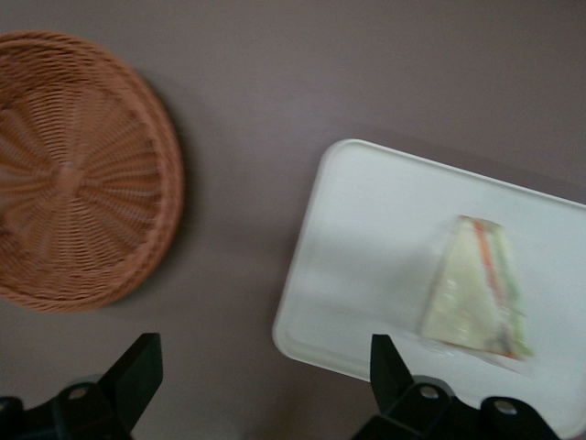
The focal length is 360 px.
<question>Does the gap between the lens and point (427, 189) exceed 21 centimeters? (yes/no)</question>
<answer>yes</answer>
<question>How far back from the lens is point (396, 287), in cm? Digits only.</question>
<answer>41.0</answer>
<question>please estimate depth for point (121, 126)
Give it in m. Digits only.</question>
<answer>0.398</answer>
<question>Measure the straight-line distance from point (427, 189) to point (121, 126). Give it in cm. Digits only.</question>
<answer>34.9</answer>
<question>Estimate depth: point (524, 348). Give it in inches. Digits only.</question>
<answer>16.0</answer>
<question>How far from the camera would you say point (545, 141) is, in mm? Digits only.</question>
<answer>376</answer>
